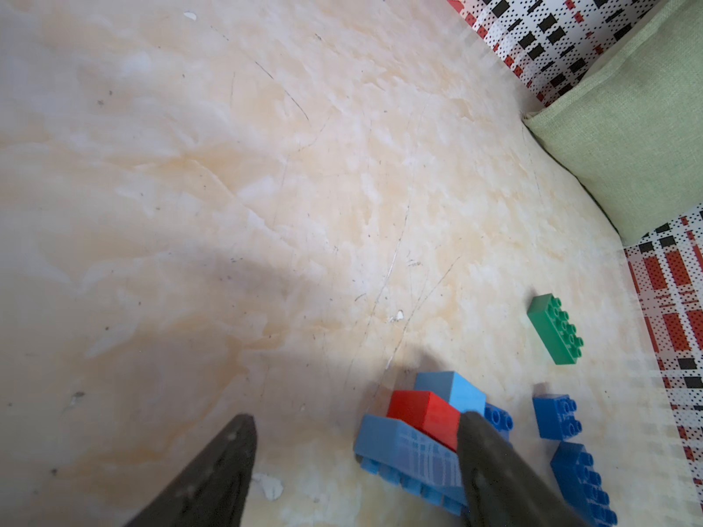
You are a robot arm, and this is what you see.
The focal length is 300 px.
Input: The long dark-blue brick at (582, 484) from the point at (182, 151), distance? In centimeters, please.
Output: 37.4 centimeters
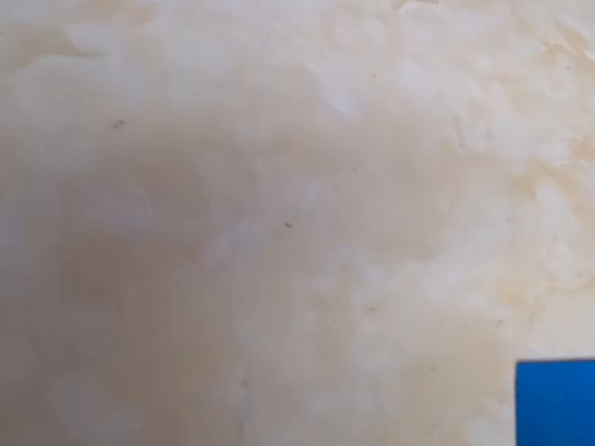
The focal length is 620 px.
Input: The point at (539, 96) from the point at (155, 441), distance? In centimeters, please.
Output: 22.8 centimeters
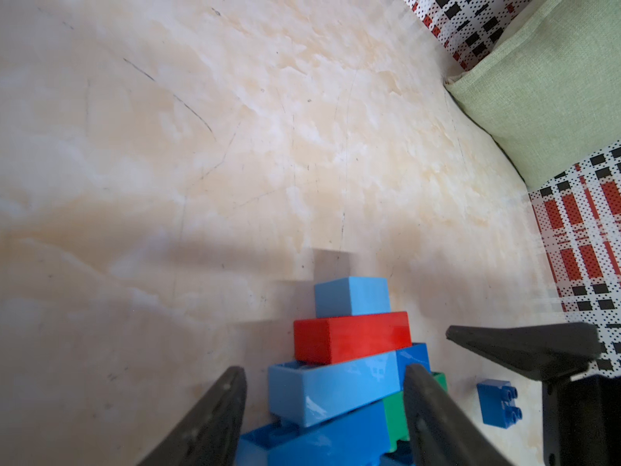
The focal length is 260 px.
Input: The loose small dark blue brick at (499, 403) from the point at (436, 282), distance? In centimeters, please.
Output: 11.0 centimeters
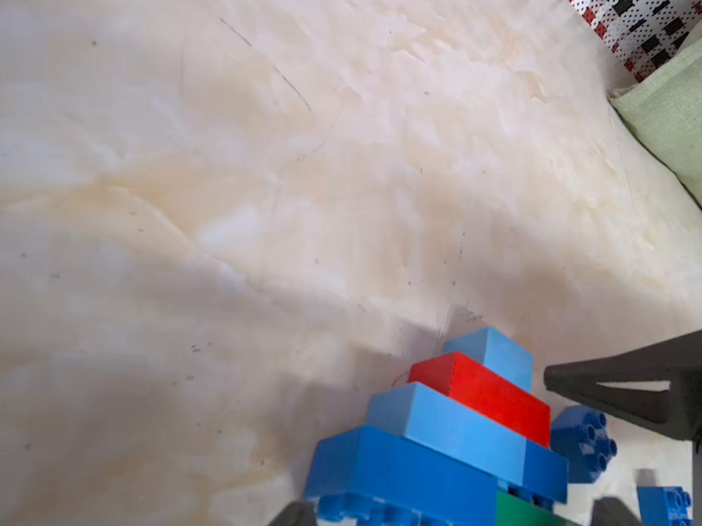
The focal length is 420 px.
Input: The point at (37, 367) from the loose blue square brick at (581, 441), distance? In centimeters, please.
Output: 22.2 centimeters
